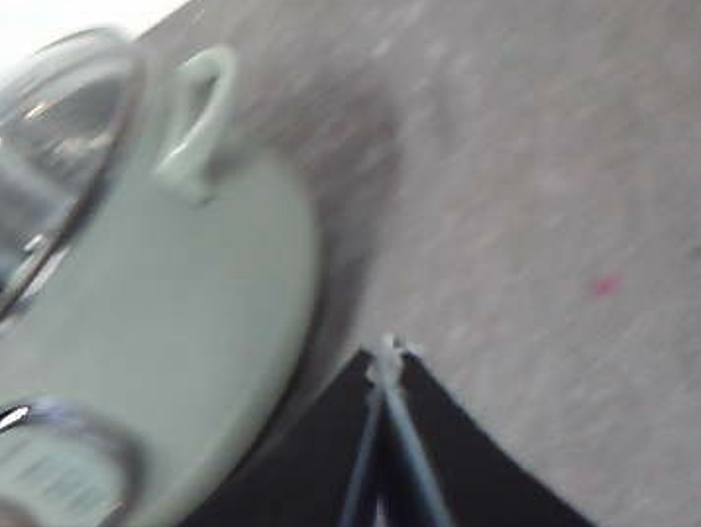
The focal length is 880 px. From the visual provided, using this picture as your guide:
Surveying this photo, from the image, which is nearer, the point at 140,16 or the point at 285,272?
the point at 285,272

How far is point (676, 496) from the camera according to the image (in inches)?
10.82

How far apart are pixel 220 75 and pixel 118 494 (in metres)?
0.169

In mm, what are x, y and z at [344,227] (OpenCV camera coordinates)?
(-3, -19, 463)

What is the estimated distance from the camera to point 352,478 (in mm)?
92

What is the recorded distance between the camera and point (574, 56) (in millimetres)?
421

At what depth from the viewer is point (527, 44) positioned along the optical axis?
17.82 inches

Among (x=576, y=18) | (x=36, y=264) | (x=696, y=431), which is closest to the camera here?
(x=696, y=431)

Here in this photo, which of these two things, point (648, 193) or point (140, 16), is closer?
point (648, 193)

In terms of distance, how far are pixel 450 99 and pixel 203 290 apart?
7.23 inches

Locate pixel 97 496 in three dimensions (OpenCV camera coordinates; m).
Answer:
(-0.096, 0.088, 0.351)

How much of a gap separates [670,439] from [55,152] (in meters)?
0.333

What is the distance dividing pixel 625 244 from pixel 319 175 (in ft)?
0.700

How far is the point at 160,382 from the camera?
1.157 ft

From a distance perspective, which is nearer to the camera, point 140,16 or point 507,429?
point 507,429

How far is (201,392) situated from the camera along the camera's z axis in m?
0.363

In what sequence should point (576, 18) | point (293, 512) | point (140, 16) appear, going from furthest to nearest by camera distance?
point (140, 16) → point (576, 18) → point (293, 512)

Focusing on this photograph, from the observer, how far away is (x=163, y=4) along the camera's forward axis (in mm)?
801

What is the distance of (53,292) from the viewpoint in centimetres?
32.3

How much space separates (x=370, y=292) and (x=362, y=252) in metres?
0.028

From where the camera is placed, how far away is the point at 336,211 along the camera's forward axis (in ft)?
1.558

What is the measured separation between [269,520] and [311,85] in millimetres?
512

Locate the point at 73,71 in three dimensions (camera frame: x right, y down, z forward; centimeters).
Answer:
(-13.8, -9.6, 44.3)
